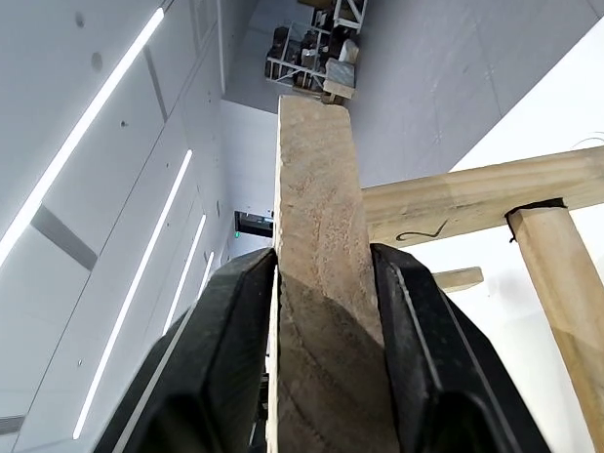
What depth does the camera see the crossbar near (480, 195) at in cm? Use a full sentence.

The image puts the crossbar near (480, 195) at a depth of 13.4 cm.

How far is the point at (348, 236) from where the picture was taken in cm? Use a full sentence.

Measured from the camera, the point at (348, 236) is 9.3 cm away.

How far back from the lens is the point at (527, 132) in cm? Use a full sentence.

As far as I can tell, the point at (527, 132) is 34.5 cm from the camera.

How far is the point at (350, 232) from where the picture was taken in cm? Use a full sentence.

The point at (350, 232) is at a depth of 9.4 cm.

